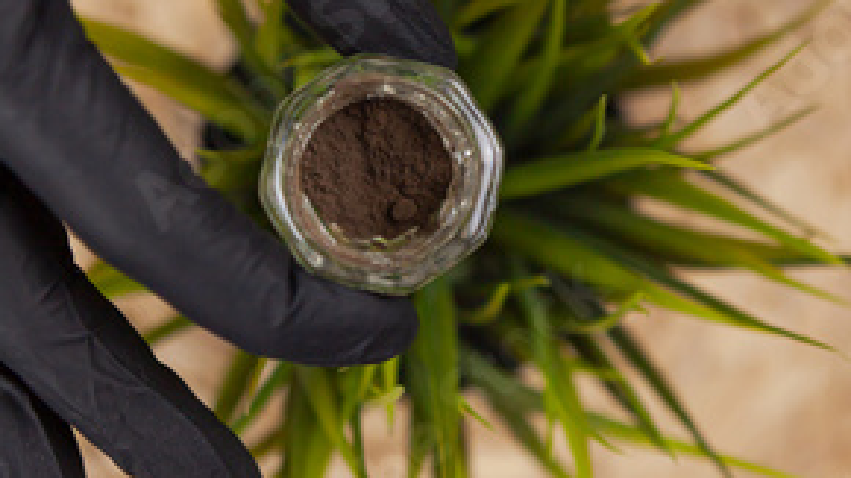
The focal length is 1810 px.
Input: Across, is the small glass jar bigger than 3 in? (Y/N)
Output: N
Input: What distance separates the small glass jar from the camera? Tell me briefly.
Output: Estimated at 12.9 in.
